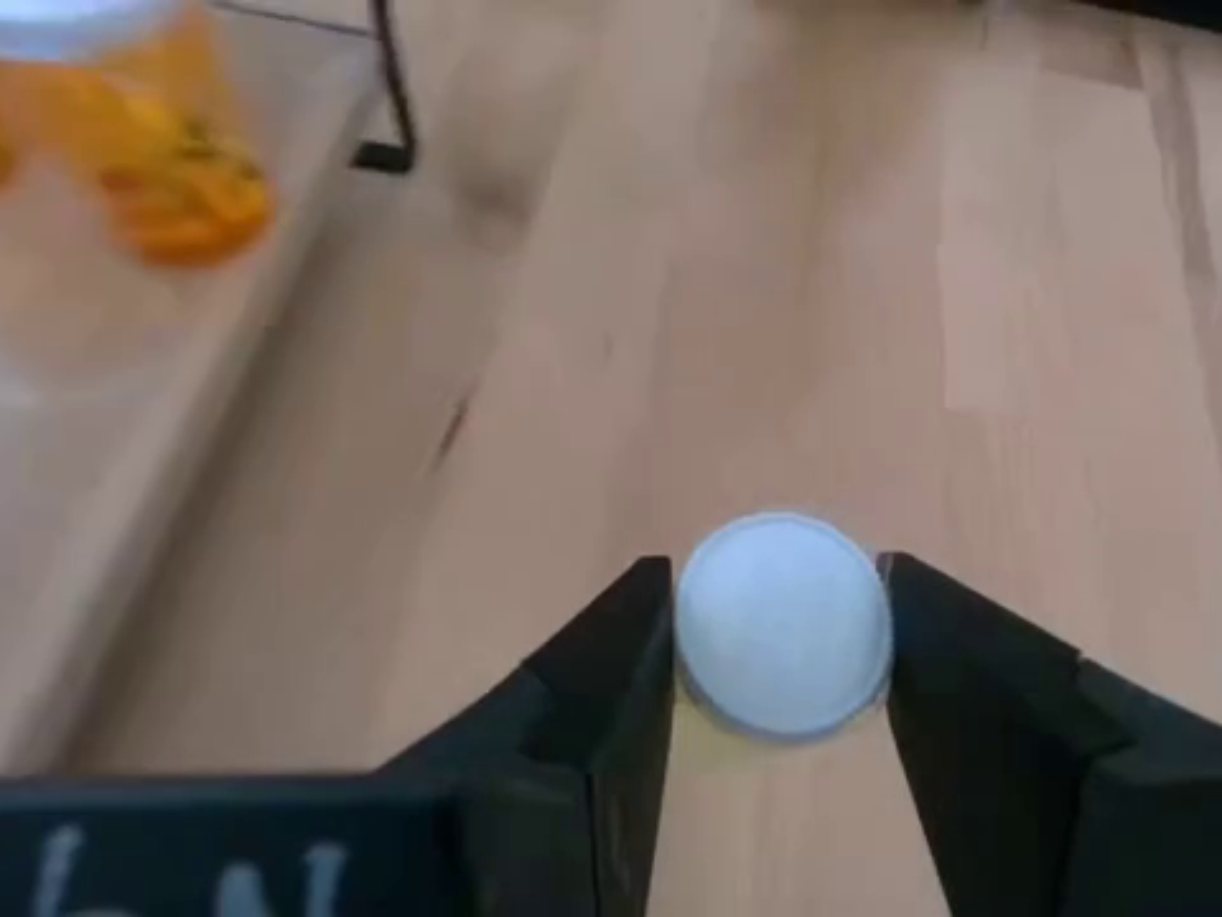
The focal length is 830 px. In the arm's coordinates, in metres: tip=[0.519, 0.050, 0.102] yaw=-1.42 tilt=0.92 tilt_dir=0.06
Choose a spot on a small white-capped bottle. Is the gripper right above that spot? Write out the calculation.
Small white-capped bottle: at (782, 625)
Spot straight below the gripper: (795, 592)
Offset right in the picture ≈ -0.004 m
Offset up in the picture ≈ -0.009 m
Picture right, in the arm's axes = (cos(yaw), sin(yaw)) = (cos(-1.42), sin(-1.42)) = (0.150, -0.989)
Picture up, in the arm's axes = (-sin(yaw), cos(yaw)) = (0.989, 0.150)
Move = offset right · picture right + offset up · picture up = -0.004 · (0.150, -0.989) + (-0.009) · (0.989, 0.150) = (-0.010, 0.003) m
Goal = tip + move = (0.519, 0.050) + (-0.010, 0.003) = (0.509, 0.053) m
Length of the move = √((-0.010)² + 0.003²) = 0.010 m
Lined up (within 0.02 m)? 0.010 < 0.02, so yes
